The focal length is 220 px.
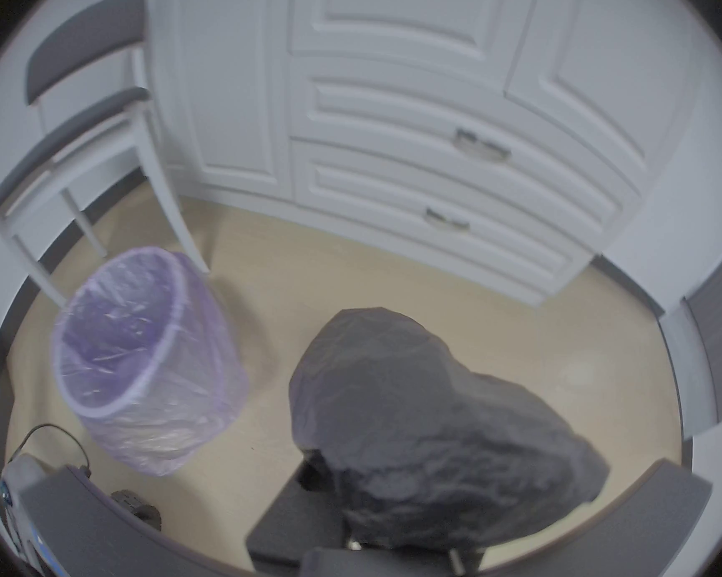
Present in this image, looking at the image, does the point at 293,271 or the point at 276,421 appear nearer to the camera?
the point at 276,421

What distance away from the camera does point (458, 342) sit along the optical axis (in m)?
0.47

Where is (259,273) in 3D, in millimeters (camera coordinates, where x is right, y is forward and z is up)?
(-258, 518, 38)

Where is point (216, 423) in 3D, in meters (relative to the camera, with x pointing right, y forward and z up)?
(-0.149, 0.172, -0.138)

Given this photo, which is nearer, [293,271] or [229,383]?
[229,383]

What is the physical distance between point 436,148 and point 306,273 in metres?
0.41

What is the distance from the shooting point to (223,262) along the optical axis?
523 mm

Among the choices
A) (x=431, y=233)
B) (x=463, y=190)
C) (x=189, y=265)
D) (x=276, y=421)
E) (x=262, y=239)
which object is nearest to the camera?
(x=189, y=265)

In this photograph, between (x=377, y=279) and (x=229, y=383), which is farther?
(x=377, y=279)

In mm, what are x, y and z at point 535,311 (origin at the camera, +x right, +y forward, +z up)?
(551, 566, -68)

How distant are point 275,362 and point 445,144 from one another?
21.17 inches

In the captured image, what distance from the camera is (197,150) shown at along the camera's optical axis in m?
0.50

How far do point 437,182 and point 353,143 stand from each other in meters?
0.19

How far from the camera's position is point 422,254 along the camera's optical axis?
587 millimetres

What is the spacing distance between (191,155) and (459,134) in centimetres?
76.6

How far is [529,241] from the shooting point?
43.1cm

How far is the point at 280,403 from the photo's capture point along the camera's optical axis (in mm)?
352

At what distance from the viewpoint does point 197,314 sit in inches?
7.81

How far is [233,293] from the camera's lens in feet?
1.56

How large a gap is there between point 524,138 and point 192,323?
1.863ft

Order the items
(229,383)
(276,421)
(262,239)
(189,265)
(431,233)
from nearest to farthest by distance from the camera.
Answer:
(229,383), (189,265), (276,421), (431,233), (262,239)

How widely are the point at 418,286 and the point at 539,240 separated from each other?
325 mm

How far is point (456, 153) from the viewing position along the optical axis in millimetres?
355
